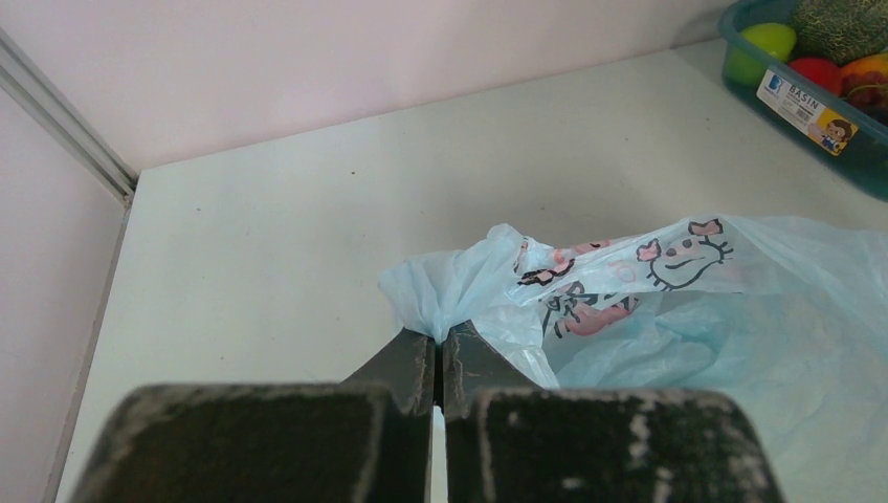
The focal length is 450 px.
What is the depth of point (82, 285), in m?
0.550
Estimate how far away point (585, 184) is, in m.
0.550
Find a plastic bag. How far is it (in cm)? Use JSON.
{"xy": [732, 304], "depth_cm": 37.1}
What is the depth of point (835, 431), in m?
0.352
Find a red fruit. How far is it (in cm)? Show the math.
Position in the image: (818, 68)
Endpoints: (800, 59), (841, 83)
Apparent span = sqrt((841 - 800)^2 + (83 - 59)^2) = 48 px
Real span: about 5.3 cm
Depth = focal length * real span / apparent span = 450 * 5.3 / 48 = 49.7 cm
